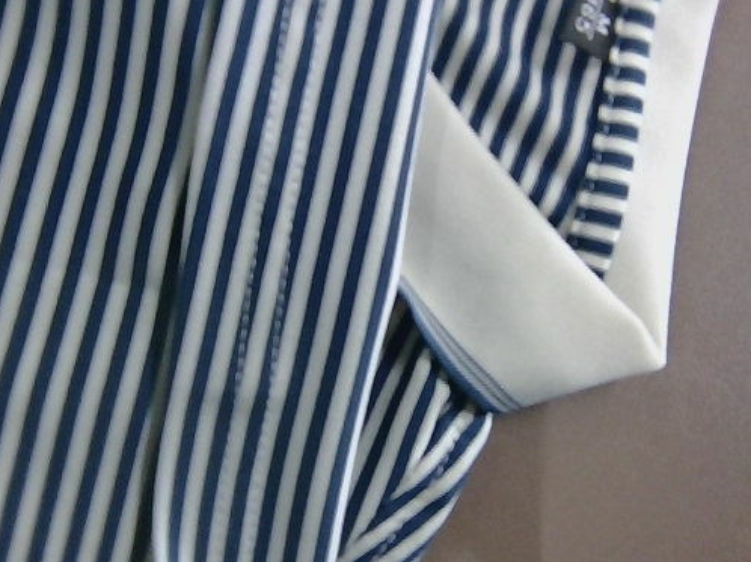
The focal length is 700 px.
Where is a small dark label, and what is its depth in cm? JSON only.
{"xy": [588, 23], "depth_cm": 15.5}
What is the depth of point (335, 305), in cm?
13.6
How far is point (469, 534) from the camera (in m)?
0.16
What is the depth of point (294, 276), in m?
0.14
